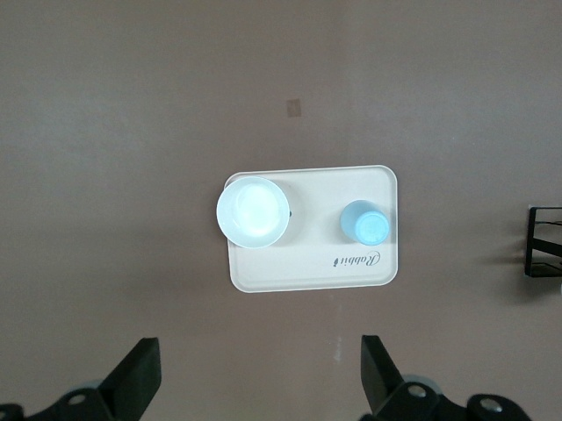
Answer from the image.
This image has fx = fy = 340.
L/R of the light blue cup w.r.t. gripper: right
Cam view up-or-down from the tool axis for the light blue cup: up
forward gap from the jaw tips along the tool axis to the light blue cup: 37 cm
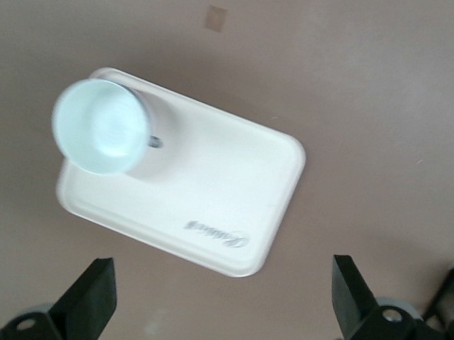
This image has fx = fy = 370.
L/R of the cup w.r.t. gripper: left
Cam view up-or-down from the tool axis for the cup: up
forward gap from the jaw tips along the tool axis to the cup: 32 cm
